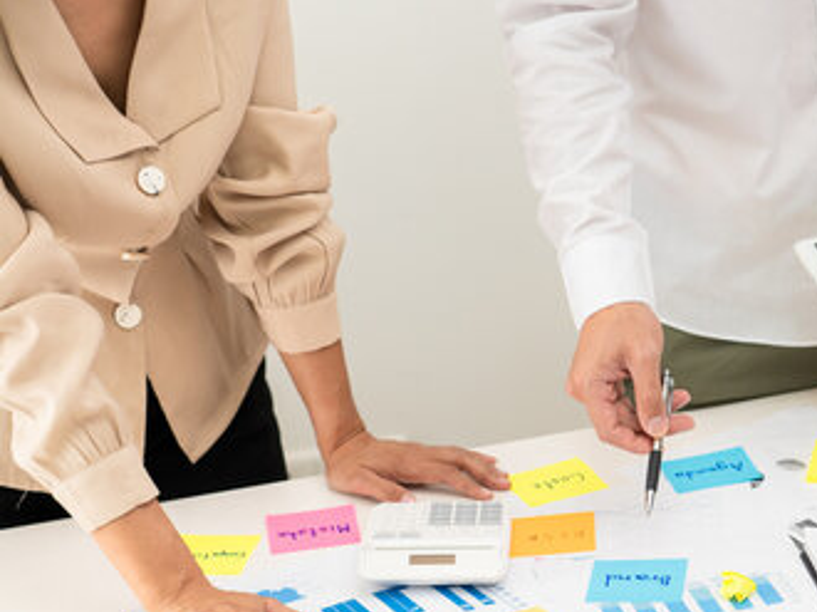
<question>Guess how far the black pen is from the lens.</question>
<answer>6.1 ft</answer>
